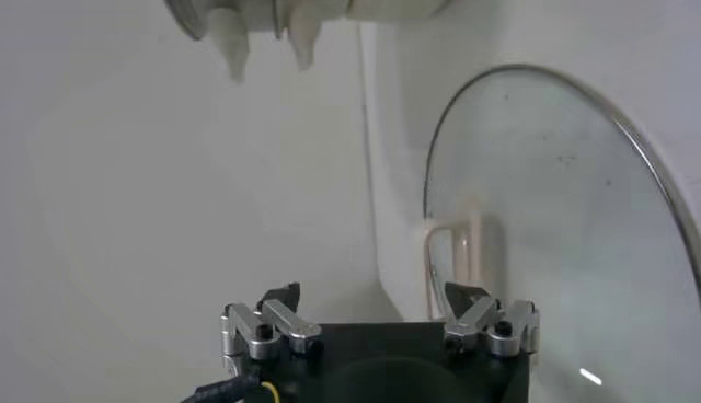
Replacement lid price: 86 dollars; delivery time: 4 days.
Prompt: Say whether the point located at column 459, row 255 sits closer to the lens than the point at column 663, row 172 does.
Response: no

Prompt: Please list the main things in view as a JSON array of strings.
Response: ["robot gripper", "round glass panel with a metal rim", "pale bracket or handle", "pale wall", "pale tapered objects at the top", "black cable", "yellow wire"]

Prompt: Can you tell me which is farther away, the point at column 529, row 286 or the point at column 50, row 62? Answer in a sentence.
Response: Of the point at column 529, row 286 and the point at column 50, row 62, the one sitting further away is the point at column 50, row 62.

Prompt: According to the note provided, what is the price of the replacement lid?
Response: The replacement lid is priced at 86 dollars.

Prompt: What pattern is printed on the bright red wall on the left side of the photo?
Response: The wall is plain and whitish-grey, not red.

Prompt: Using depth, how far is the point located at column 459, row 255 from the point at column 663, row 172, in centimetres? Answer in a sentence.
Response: The point located at column 459, row 255 and the point at column 663, row 172 are 20.0cm apart.

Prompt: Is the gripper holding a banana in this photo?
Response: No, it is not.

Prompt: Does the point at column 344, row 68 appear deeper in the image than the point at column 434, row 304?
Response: yes

